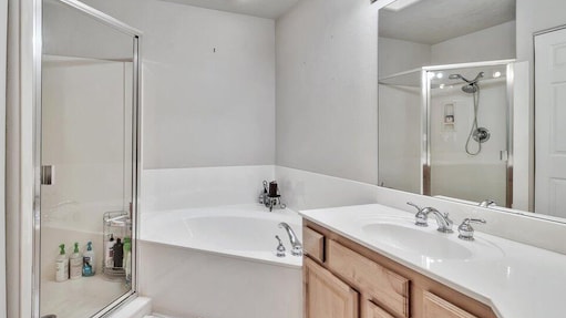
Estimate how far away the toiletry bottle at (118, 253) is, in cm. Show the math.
Edge pixels: (118, 238), (118, 268)
True span ≈ 22.8 cm
Span in the image = 268 - 238 = 30 px
Focal length ≈ 290 px
Distance = focal length * true span / span in the image = 290 * 22.8 / 30 = 220.4 cm
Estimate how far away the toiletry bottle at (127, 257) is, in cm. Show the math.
Edge pixels: (127, 237), (127, 282)
True span ≈ 33.0 cm
Span in the image = 282 - 237 = 45 px
Distance = focal length * true span / span in the image = 290 * 33.0 / 45 = 212.7 cm
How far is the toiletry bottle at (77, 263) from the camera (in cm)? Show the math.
Edge pixels: (76, 242), (76, 278)
True span ≈ 25.7 cm
Span in the image = 278 - 242 = 36 px
Distance = focal length * true span / span in the image = 290 * 25.7 / 36 = 207.0 cm
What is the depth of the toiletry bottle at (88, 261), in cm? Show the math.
Edge pixels: (88, 241), (88, 276)
True span ≈ 26.1 cm
Span in the image = 276 - 241 = 35 px
Distance = focal length * true span / span in the image = 290 * 26.1 / 35 = 216.3 cm
